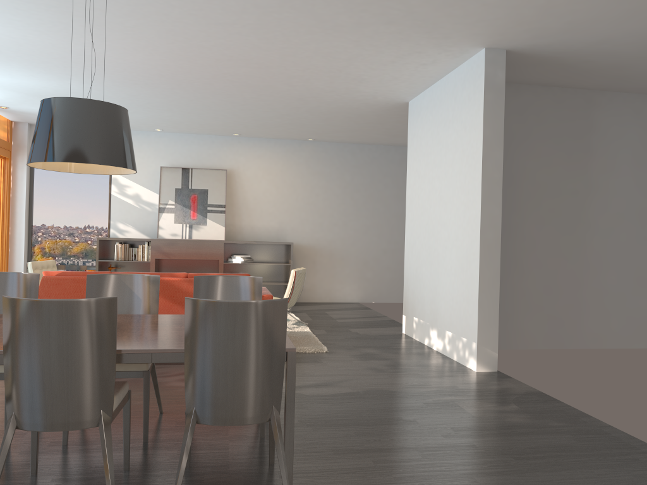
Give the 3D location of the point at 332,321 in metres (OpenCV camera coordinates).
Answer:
(0.14, 1.27, 8.45)

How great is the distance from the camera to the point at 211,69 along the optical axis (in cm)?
641

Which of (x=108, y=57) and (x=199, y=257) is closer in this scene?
(x=108, y=57)

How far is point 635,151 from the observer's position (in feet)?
22.7

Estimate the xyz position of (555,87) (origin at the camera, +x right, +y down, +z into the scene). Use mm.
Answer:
(2783, -1800, 6715)

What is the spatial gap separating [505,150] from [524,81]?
0.82 m

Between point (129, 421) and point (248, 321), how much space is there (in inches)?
39.6

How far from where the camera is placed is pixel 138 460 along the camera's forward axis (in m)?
3.08

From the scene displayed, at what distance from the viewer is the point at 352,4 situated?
4.51 metres

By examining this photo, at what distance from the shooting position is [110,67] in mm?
6444

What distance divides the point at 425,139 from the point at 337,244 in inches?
173

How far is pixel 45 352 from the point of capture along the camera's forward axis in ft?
7.72

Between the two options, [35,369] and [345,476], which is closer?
[35,369]

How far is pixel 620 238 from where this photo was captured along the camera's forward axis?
688cm

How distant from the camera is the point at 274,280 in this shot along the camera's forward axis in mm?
10655

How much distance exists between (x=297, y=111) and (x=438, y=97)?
252cm

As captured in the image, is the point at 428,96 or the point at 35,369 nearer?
the point at 35,369

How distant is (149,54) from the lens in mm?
5929

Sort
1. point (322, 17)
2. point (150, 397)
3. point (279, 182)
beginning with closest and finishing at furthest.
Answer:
point (150, 397), point (322, 17), point (279, 182)

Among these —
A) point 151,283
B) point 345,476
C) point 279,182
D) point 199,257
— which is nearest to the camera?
point 345,476

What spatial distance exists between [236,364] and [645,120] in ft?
21.5

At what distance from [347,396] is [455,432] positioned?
3.36 feet

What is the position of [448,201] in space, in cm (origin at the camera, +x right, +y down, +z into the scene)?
(138, -40, 621)
